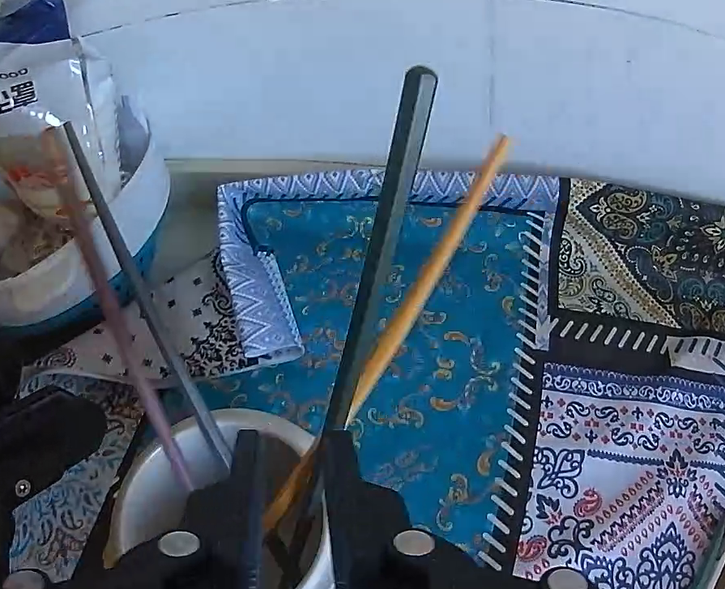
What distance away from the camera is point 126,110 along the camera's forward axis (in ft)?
0.948

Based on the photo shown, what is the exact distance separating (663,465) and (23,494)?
0.293 meters

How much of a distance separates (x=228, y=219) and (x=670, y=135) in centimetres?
28.9

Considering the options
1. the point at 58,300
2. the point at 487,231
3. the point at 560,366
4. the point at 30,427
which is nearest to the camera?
the point at 30,427

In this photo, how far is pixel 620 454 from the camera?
0.240 metres

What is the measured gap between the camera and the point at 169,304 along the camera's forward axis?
0.326m

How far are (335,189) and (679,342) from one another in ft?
0.815

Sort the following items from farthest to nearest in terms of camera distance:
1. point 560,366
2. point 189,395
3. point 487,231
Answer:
1. point 487,231
2. point 560,366
3. point 189,395

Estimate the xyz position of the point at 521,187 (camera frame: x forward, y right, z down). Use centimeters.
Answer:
(29.1, 9.8, -6.5)

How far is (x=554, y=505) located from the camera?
231 millimetres

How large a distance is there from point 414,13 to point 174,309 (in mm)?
242

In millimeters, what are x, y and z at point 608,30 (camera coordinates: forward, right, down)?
(215, 135, -139)

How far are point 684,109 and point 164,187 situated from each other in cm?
33.7

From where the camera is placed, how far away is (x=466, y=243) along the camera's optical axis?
0.339 meters

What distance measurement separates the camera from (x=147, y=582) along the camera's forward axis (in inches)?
2.38

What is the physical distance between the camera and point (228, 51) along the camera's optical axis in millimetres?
288

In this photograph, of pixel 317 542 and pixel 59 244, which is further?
pixel 59 244

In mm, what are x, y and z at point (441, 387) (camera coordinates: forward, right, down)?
(280, 45, 52)

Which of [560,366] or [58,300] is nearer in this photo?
[58,300]

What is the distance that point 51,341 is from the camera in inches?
10.92

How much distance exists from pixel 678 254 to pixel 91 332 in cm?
39.6

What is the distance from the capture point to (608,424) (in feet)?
0.824

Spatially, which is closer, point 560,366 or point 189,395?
point 189,395
